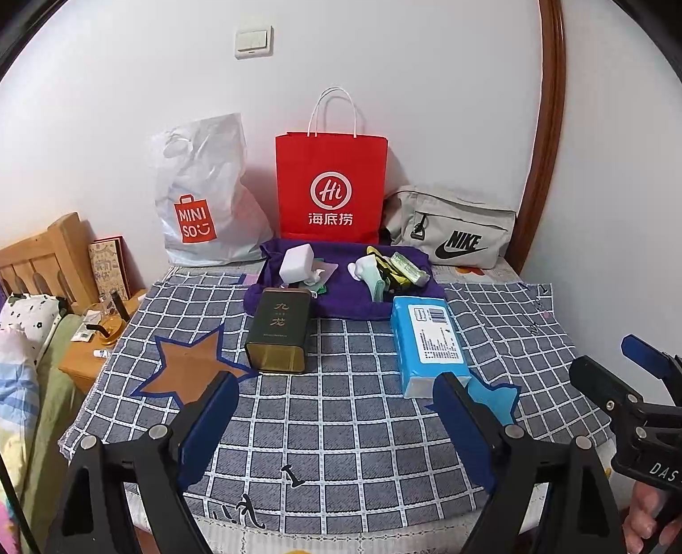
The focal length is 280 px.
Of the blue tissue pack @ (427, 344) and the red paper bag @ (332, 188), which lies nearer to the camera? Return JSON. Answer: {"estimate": "blue tissue pack"}
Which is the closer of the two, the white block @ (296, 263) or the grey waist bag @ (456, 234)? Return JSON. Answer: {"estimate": "white block"}
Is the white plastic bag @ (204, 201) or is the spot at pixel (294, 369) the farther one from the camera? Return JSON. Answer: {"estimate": "white plastic bag @ (204, 201)"}
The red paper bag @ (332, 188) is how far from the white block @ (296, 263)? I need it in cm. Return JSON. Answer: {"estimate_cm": 18.7}
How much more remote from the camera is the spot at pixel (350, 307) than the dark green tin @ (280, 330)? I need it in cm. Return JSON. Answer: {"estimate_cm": 9.8}
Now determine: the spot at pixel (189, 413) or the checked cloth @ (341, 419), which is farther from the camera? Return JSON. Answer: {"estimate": "checked cloth @ (341, 419)"}
